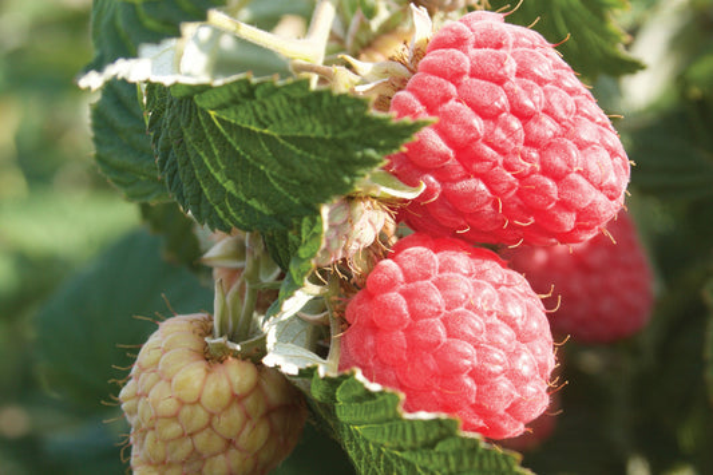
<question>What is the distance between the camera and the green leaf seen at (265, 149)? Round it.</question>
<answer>Approximately 12 centimeters.</answer>
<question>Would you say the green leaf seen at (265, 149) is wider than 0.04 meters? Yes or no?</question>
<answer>No.</answer>
